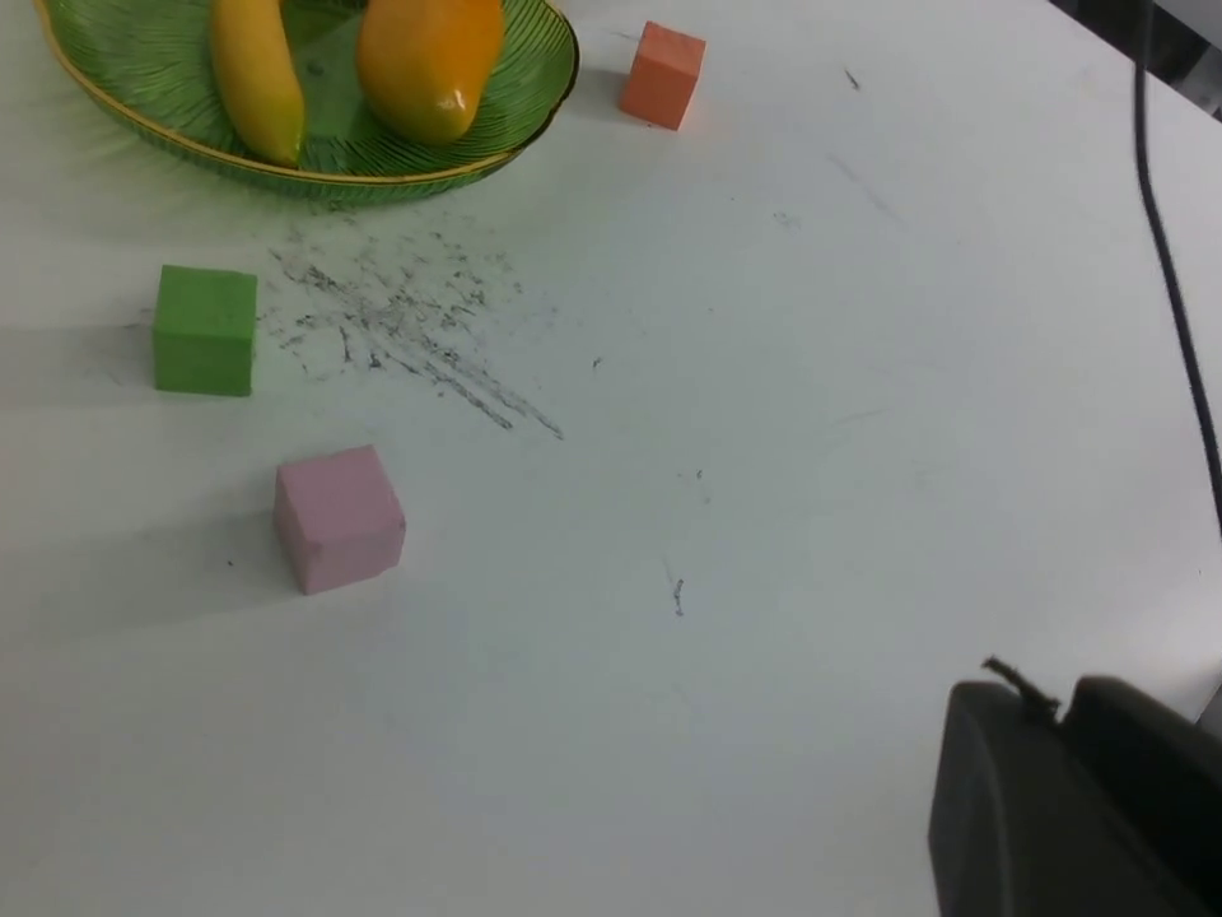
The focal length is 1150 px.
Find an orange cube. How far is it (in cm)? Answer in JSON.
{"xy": [666, 71], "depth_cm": 61.5}
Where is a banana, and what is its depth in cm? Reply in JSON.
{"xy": [252, 65], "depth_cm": 50.8}
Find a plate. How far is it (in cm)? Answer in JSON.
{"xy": [127, 42], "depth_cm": 55.0}
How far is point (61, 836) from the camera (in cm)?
34.2
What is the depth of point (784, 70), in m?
0.738
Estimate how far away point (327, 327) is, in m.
0.495
